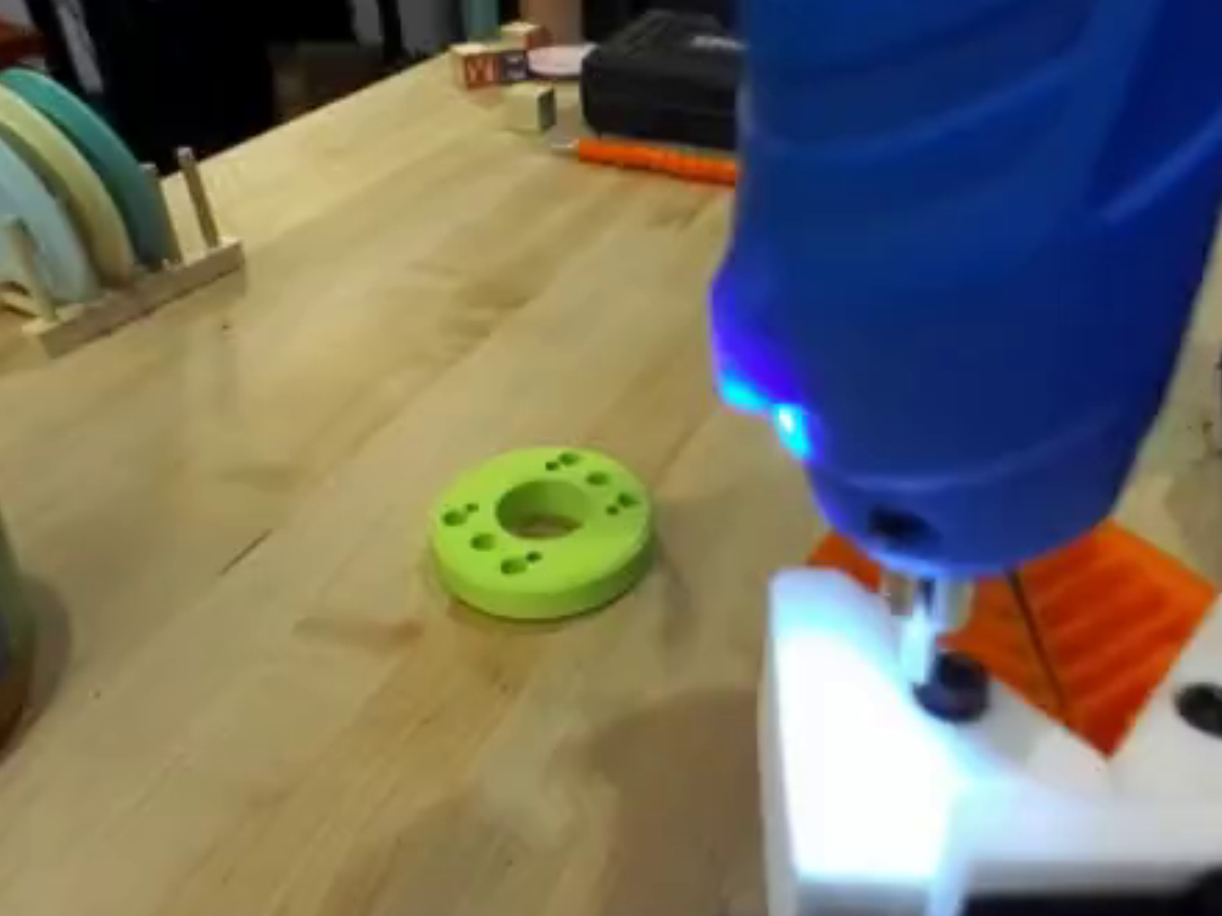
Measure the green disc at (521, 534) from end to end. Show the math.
Real span: about 8.4 cm
Edge pixels: (432, 534), (652, 534)
Span in pixels = 652 - 432 = 220 px
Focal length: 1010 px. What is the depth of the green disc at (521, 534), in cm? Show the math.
Distance from the camera = focal length * real span / span in pixels = 1010 * 8.4 / 220 = 38.6 cm
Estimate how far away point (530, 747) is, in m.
0.336
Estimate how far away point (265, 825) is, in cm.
30.9
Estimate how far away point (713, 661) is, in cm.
36.8
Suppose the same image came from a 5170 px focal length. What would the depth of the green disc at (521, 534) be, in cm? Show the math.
Distance from the camera = focal length * real span / span in pixels = 5170 * 8.4 / 220 = 197.4 cm
